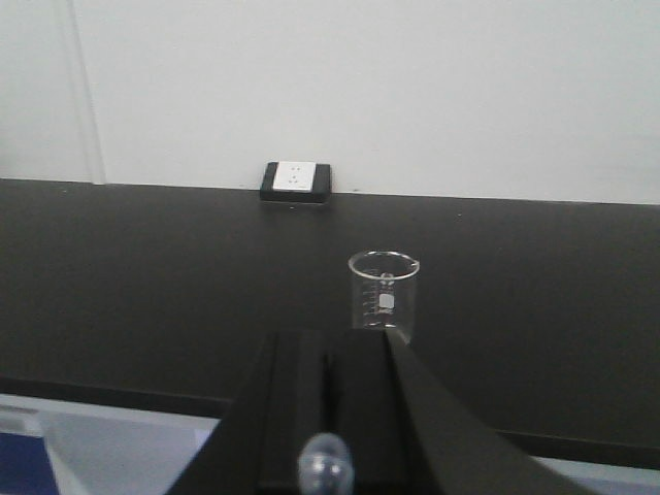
* **pixel (306, 228) depth (cm):** 95.6
* **lens-to-pixel (465, 164) distance (cm):** 112.9
* **distance between pixel (321, 187) and pixel (417, 40) (cm):** 36.3
* **distance between pixel (255, 350) and pixel (306, 228) (cm):** 41.0
